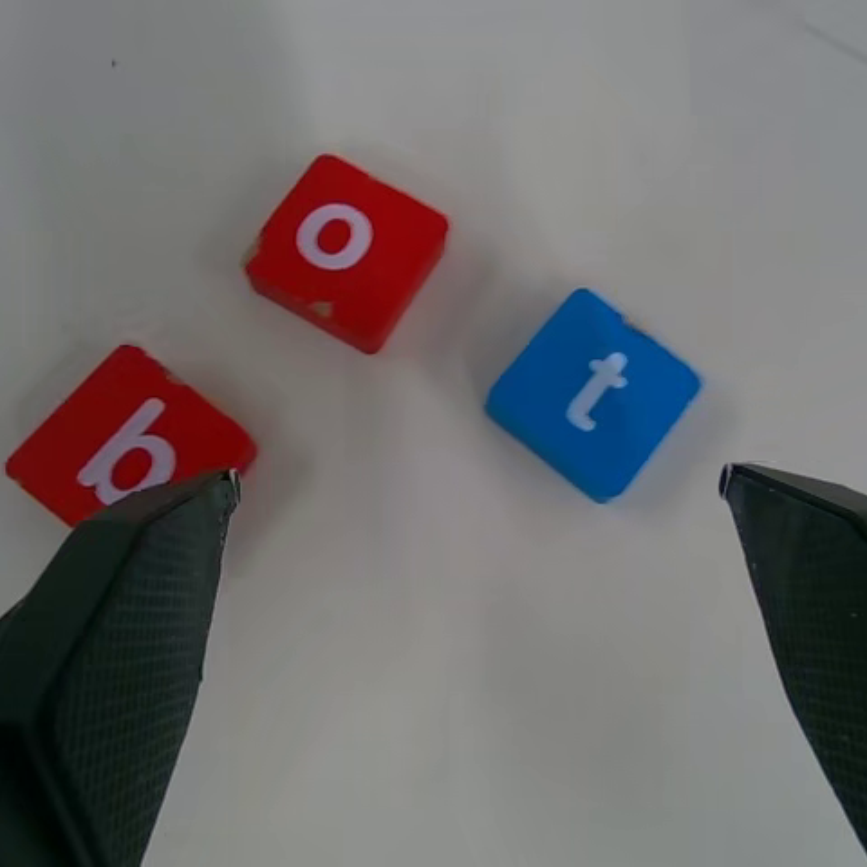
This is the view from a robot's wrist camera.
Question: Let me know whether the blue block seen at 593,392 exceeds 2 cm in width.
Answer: Yep

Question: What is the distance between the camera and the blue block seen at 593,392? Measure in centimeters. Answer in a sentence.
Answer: It's roughly 14.9 cm from the lens.

